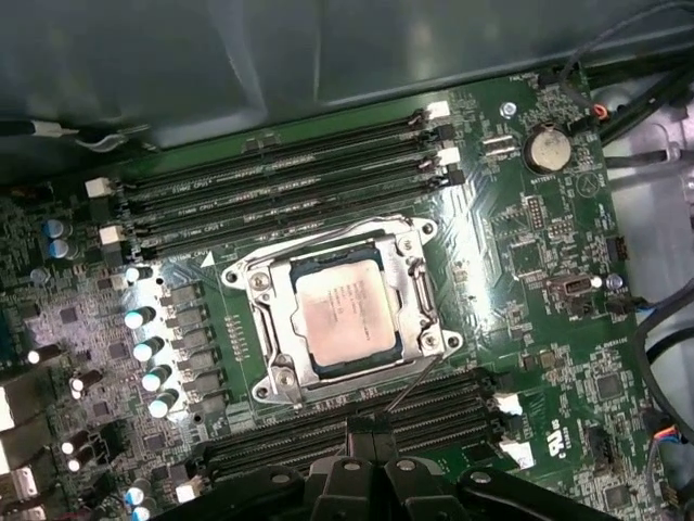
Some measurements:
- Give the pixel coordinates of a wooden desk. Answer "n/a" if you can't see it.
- n/a
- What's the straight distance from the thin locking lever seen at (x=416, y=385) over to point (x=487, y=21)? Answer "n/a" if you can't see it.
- ~0.155 m.
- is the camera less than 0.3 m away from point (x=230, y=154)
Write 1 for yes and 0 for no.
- 1
